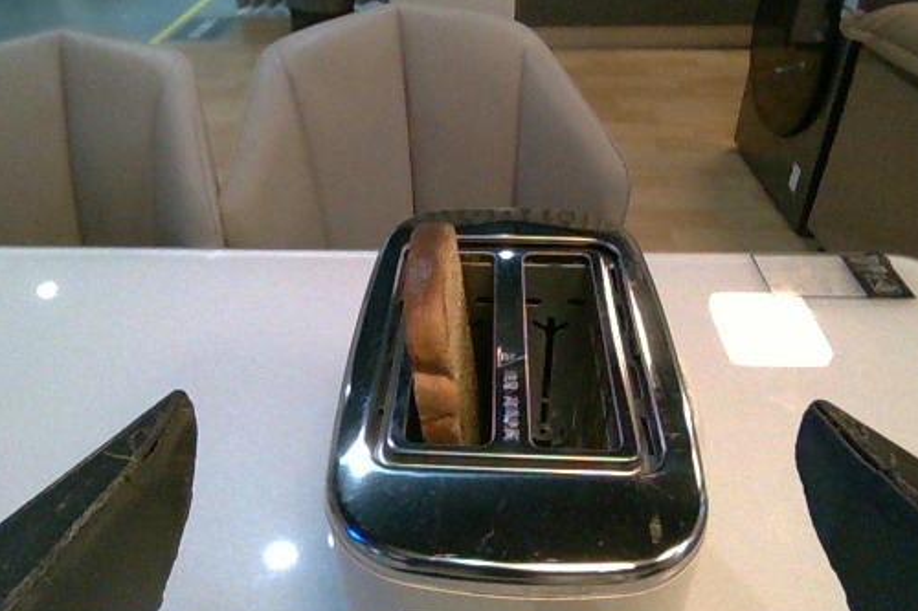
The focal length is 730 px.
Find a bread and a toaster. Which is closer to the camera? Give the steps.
Bread: pixel (441, 360), depth ~ 31.1 cm
Toaster: pixel (518, 560), depth ~ 25.7 cm
Depths: 25.7 < 31.1
Answer: toaster
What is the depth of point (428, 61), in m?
0.91
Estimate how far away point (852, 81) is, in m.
1.81
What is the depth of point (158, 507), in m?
0.09
